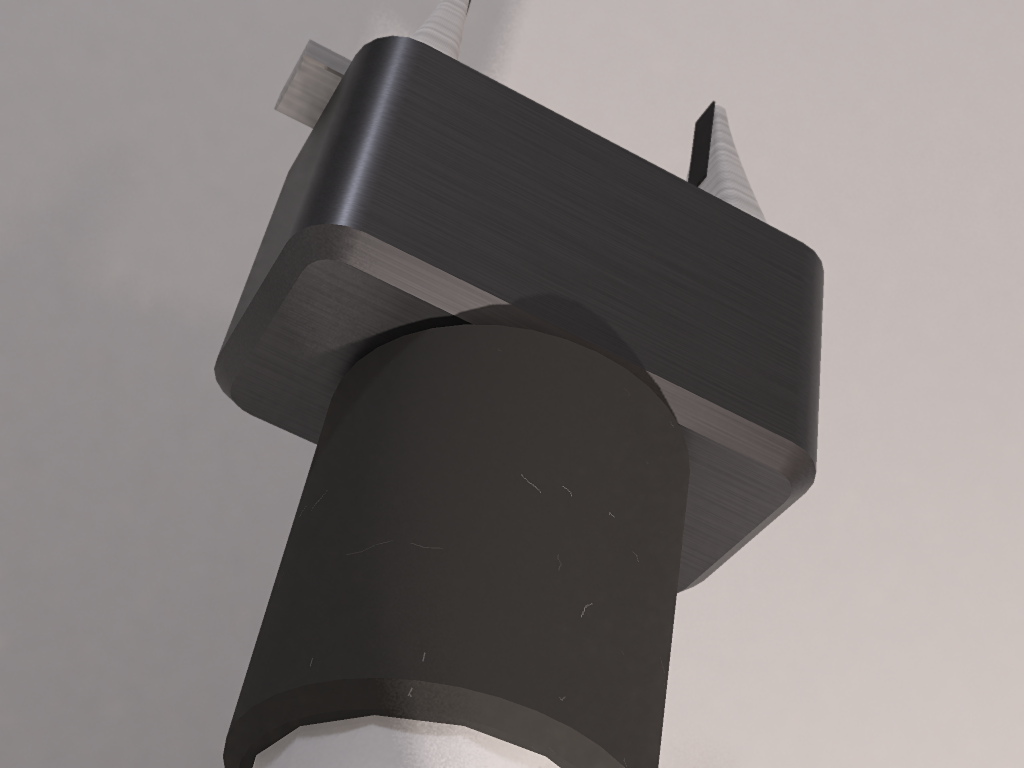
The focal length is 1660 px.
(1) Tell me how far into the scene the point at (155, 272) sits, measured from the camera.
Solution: 20.9 inches
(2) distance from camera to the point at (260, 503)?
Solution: 18.5 inches
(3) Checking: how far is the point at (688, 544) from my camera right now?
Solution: 12.3 inches
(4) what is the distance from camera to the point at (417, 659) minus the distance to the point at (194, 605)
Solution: -8.6 inches
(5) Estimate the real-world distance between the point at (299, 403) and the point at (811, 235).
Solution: 10.9 inches
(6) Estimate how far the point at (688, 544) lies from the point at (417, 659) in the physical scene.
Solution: 3.8 inches
